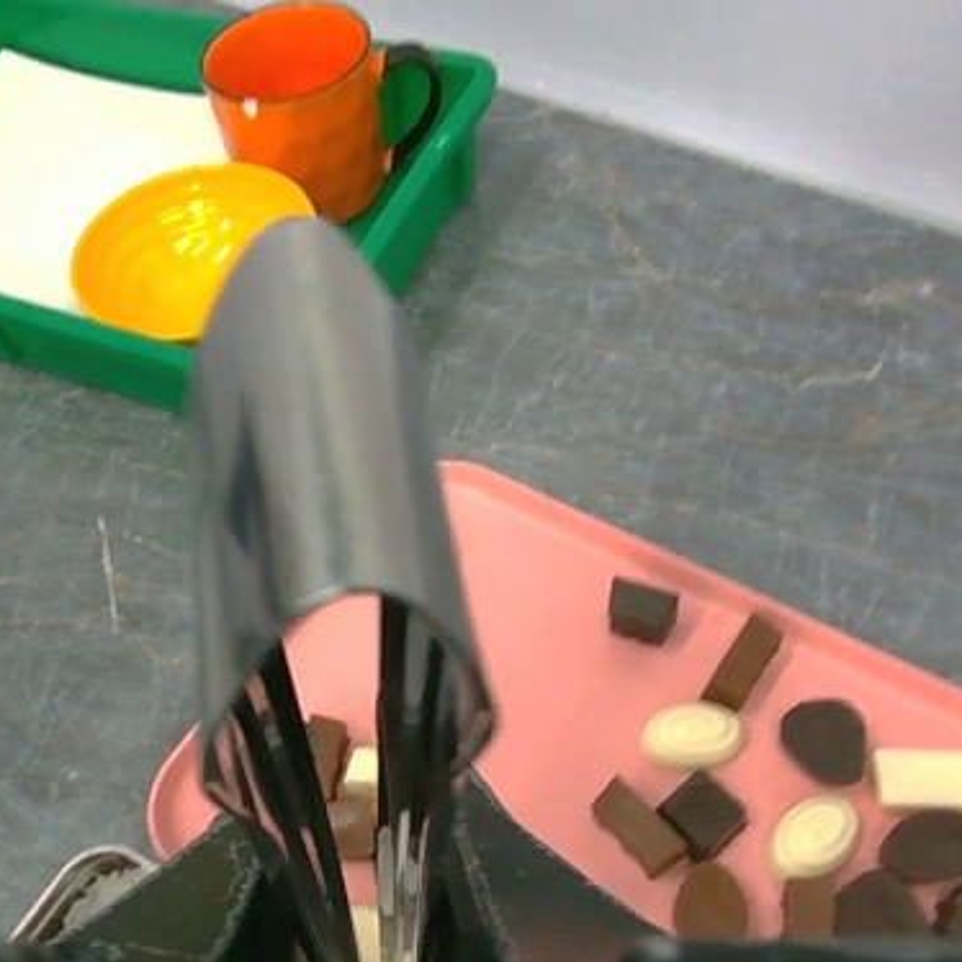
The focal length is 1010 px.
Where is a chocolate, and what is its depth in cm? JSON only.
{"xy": [819, 731], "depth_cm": 37.1}
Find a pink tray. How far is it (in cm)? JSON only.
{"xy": [574, 688], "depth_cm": 40.8}
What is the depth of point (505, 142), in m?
0.59
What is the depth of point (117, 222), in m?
0.52
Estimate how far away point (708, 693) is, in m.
0.39
